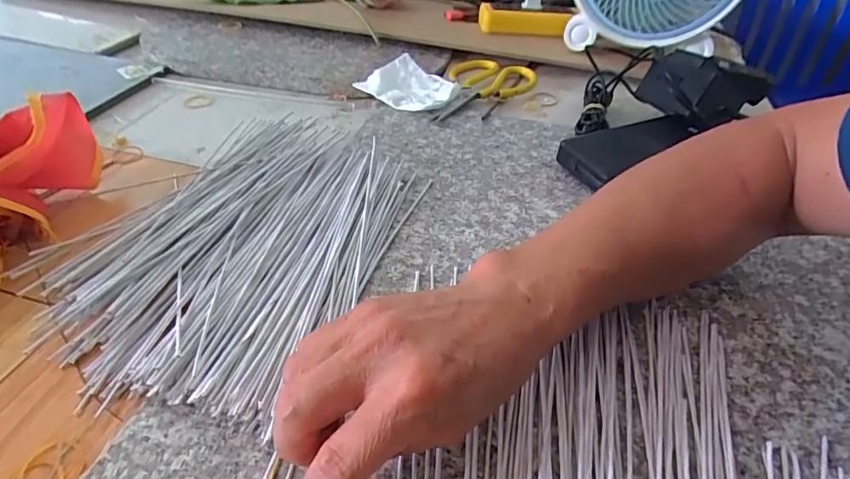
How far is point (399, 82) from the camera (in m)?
0.547
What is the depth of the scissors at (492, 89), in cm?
56.4
